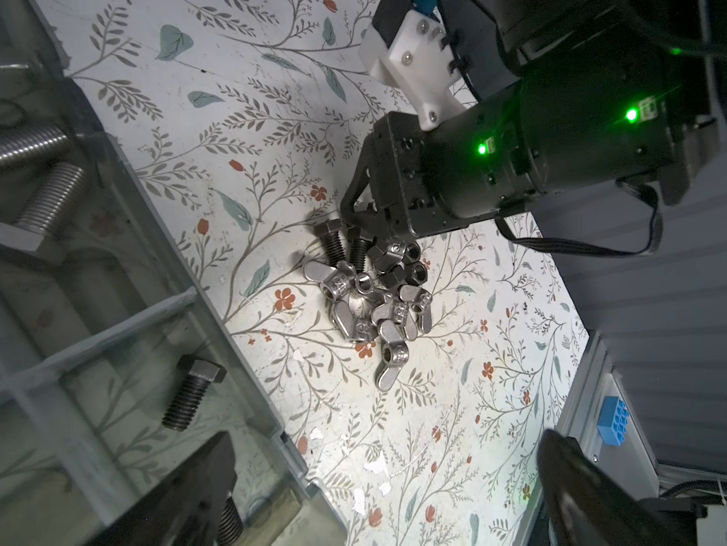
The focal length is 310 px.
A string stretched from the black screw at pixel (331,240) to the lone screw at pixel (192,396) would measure 13.0cm.
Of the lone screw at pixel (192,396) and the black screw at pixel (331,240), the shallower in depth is the lone screw.
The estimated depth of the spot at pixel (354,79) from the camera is 31.5cm.
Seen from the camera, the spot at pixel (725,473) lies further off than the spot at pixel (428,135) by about 28.3cm.
